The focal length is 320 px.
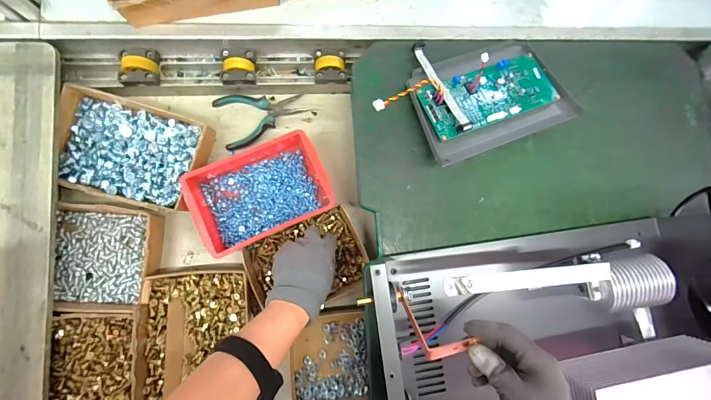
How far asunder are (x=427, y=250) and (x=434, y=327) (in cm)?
10.5

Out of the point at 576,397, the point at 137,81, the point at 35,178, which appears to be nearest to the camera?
the point at 576,397

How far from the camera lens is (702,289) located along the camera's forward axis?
434 mm

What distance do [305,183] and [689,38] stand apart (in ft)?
2.34

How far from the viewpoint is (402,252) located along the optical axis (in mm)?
457

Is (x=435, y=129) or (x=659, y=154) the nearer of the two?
(x=435, y=129)

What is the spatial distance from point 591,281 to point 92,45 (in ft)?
2.49

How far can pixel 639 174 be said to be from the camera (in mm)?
508

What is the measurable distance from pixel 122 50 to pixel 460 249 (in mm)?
591

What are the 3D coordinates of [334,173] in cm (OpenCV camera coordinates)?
(-3.7, -4.7, 55.6)

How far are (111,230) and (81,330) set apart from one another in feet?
0.47

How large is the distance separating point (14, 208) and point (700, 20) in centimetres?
113.1

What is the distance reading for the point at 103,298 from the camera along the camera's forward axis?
479mm

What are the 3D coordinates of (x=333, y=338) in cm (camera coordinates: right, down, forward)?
(-3.6, 22.4, 51.3)

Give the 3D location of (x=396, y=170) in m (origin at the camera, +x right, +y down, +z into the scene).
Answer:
(0.061, -0.043, 0.472)

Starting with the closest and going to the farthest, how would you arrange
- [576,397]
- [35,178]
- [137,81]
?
[576,397]
[35,178]
[137,81]

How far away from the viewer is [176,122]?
1.646 feet

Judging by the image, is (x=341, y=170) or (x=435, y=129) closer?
(x=435, y=129)

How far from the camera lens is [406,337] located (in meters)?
0.43

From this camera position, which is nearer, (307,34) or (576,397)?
(576,397)

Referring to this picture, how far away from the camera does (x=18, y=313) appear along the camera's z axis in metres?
0.41

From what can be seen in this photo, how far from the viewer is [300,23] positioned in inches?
19.38

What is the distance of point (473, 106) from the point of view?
46.0 cm
